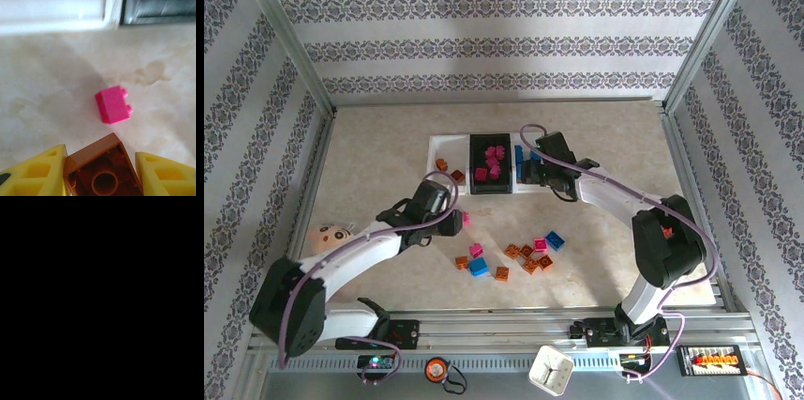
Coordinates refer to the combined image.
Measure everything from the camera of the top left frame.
Range to the orange-brown brick at pixel (98, 176)?
A: 82mm
B: 49mm
C: 139mm
Answer: A: 82mm
Which is the more distant of the magenta brick at pixel (113, 104) and point (154, 117)?
A: point (154, 117)
B: the magenta brick at pixel (113, 104)
Answer: A: point (154, 117)
What depth would a depth sensor at the camera report for point (33, 43)?
A: 165mm
B: 359mm
C: 783mm
Answer: A: 165mm
How long would a straight line from point (19, 117) to the orange-brown brick at pixel (98, 176) be?
A: 54mm
B: 106mm
C: 208mm
D: 407mm
Answer: B: 106mm
Distance, the magenta brick at pixel (113, 104) to point (33, 43)?
A: 41mm
B: 103mm
C: 26mm
D: 65mm
Answer: B: 103mm
